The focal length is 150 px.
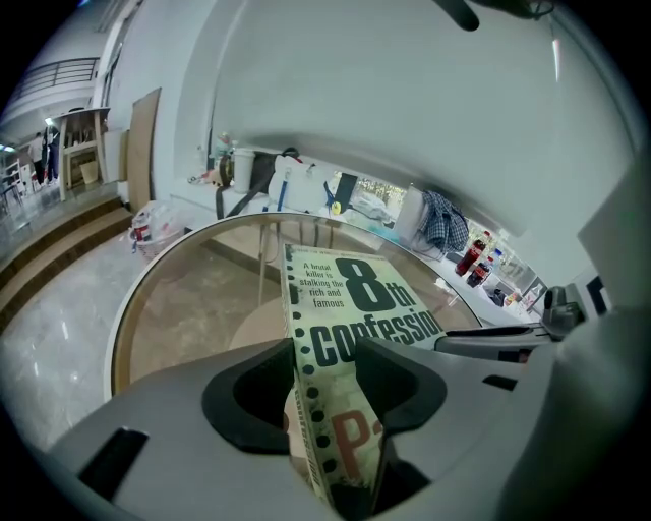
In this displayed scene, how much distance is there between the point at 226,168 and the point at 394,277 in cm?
78.8

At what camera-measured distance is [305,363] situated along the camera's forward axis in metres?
0.094

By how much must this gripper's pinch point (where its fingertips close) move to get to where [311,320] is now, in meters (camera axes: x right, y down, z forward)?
(-0.017, -0.009, 0.001)

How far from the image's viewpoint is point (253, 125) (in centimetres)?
57.3

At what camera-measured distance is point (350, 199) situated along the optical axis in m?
0.699

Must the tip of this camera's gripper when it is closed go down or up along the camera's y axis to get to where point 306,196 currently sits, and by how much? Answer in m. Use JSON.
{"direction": "up", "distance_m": 0.296}

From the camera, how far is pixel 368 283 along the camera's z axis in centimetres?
14.5

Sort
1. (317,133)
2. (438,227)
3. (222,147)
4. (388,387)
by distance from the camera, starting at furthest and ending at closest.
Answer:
(222,147), (317,133), (438,227), (388,387)

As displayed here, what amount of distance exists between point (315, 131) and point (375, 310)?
72.1cm

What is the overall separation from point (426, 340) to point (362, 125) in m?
0.702

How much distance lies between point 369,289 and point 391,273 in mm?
42

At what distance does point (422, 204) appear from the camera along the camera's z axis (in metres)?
0.525

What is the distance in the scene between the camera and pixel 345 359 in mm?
100

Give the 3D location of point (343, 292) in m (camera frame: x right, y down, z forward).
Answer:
(0.017, 0.027, 0.132)

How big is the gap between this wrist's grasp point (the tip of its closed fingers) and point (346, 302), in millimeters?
27

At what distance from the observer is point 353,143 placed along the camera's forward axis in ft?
1.708

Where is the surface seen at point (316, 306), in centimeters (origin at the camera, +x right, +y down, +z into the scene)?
(-0.6, 3.6, 11.8)

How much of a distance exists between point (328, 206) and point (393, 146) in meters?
0.384

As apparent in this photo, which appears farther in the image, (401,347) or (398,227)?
(398,227)

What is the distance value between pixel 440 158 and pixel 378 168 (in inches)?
9.90

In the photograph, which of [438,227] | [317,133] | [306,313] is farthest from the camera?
[317,133]

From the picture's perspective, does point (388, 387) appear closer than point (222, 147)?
Yes

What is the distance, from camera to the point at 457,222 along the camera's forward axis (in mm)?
484

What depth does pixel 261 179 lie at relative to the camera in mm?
604

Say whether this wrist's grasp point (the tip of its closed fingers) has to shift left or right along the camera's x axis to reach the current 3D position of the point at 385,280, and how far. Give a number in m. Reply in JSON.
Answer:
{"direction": "right", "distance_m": 0.056}

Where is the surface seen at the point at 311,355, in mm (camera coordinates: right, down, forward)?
(-8, 66, 98)

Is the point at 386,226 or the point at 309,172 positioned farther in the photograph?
the point at 386,226
